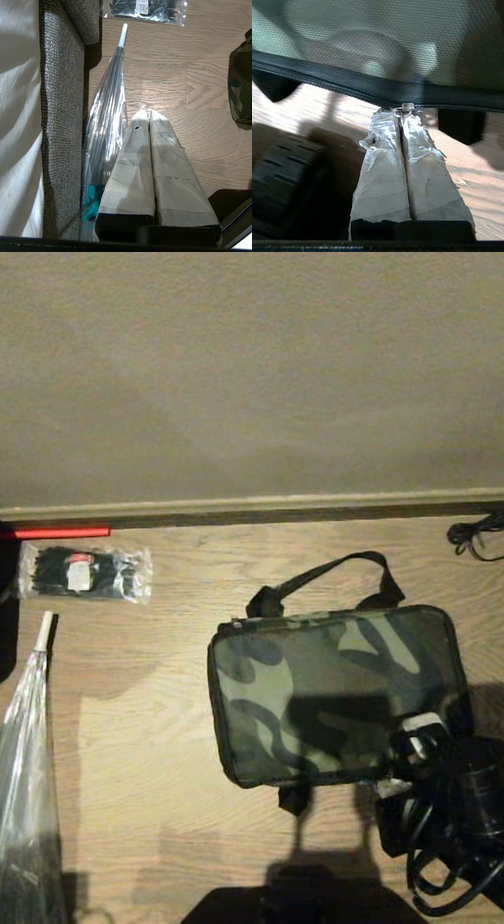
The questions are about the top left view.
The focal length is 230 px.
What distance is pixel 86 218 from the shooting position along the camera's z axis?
508 millimetres

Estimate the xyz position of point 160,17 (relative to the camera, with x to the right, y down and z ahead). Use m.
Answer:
(0.096, -0.303, 0.639)

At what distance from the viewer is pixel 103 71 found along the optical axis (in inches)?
25.17

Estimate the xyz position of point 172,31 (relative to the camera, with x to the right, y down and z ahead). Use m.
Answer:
(0.129, -0.263, 0.639)

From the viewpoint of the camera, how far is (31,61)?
0.26 m

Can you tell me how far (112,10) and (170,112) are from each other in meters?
0.33

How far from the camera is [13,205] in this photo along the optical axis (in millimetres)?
212

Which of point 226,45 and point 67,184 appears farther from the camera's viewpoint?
point 226,45

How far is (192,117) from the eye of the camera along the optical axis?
0.62 meters

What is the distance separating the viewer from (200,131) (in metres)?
0.62

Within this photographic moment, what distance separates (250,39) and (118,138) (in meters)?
0.38

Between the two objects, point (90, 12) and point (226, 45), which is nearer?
point (90, 12)

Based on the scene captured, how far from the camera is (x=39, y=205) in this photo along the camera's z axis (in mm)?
265

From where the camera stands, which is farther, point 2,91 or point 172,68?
point 172,68

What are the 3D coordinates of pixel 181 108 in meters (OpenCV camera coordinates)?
(0.151, -0.046, 0.624)

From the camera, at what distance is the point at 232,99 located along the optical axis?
1.985ft

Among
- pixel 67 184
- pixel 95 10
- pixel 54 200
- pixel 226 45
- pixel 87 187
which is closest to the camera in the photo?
pixel 54 200

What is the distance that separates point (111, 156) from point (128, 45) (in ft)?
1.04

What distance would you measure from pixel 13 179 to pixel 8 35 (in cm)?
13.5

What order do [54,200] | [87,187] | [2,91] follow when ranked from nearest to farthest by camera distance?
1. [2,91]
2. [54,200]
3. [87,187]

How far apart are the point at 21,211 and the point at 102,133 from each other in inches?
14.37

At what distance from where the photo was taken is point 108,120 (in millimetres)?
597

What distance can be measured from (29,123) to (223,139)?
1.705ft
